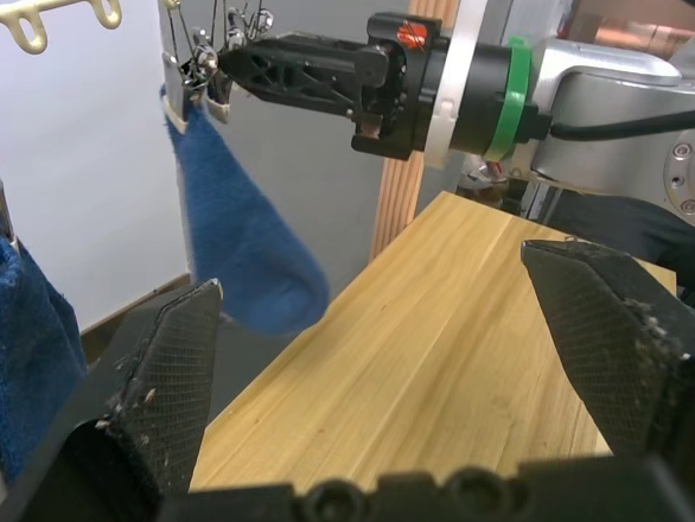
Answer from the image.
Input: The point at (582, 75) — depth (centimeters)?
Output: 18.0 centimeters
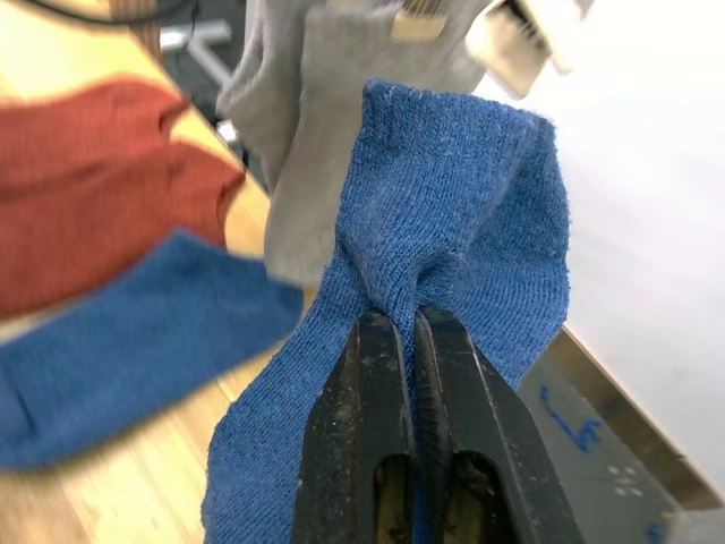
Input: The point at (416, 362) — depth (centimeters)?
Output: 8.3 centimeters
